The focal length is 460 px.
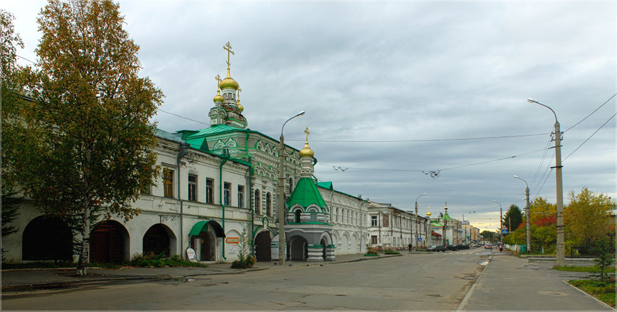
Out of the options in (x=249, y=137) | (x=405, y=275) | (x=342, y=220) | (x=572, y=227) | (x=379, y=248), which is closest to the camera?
(x=405, y=275)

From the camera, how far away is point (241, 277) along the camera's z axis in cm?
1838

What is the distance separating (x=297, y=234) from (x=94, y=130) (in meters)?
21.6

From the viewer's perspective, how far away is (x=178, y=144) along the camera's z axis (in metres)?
25.0

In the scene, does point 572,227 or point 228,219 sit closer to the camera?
point 228,219

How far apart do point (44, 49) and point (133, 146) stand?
432 cm

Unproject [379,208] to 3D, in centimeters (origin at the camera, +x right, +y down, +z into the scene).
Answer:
(1072, 784, 6981)

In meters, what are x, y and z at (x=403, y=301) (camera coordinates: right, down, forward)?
(2.36, 3.59, 11.47)

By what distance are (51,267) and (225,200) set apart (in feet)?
44.8

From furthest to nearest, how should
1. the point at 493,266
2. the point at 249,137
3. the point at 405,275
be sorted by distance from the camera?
1. the point at 249,137
2. the point at 493,266
3. the point at 405,275

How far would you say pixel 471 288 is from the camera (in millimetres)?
14414

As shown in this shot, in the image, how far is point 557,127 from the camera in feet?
78.7

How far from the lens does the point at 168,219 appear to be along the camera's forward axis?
78.8 feet

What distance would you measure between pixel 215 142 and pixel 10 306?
81.7ft

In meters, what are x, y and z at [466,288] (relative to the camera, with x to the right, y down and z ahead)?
(5.08, 4.28, 14.95)

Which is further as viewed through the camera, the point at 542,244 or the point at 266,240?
the point at 542,244

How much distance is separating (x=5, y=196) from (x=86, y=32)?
245 inches

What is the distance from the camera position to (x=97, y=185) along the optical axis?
1580 cm

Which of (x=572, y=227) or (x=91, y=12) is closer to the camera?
(x=91, y=12)

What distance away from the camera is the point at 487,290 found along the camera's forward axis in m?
13.7

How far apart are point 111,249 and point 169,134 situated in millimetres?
6975

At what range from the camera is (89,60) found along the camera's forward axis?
1627 cm

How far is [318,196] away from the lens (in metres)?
36.5
